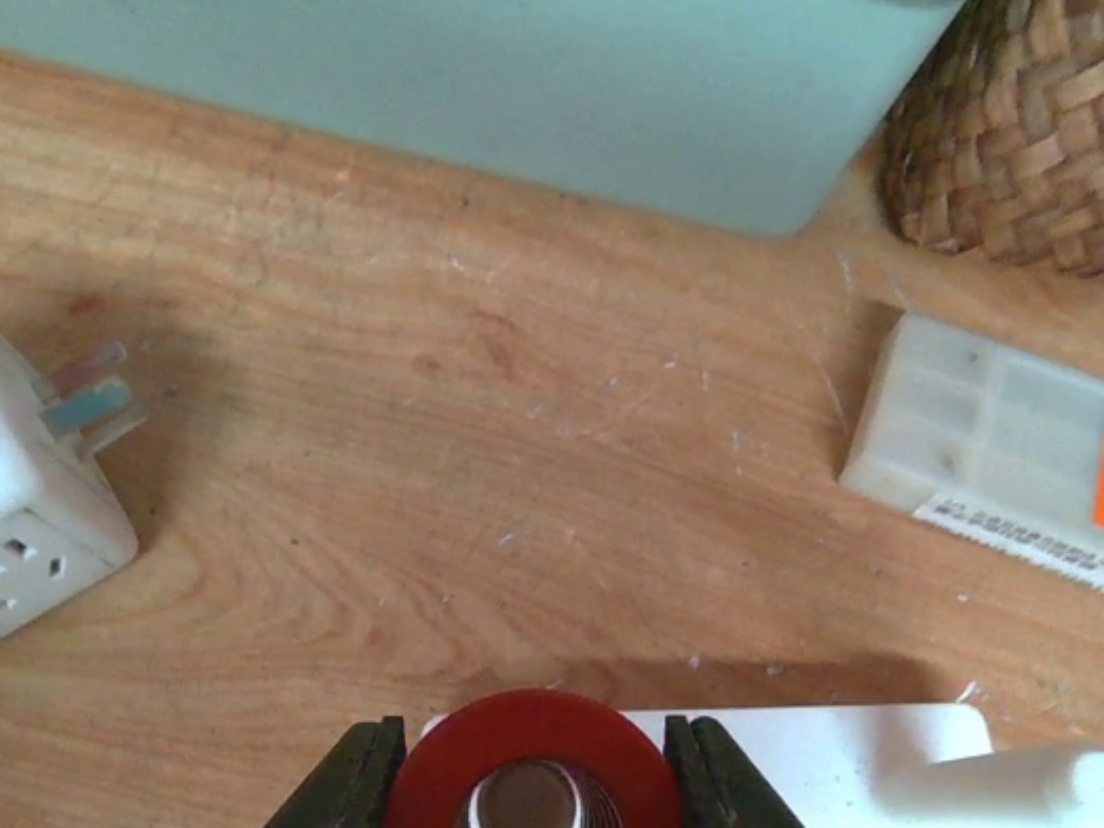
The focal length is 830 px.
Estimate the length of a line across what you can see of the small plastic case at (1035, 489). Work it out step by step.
Physical size ≈ 5.0 cm
Endpoints: (1012, 553), (1078, 373)
Size in pixels = √((1078 − 1012)² + (553 − 373)²) = 192 px
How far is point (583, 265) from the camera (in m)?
0.236
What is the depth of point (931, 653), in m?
0.195
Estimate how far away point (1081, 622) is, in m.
0.199
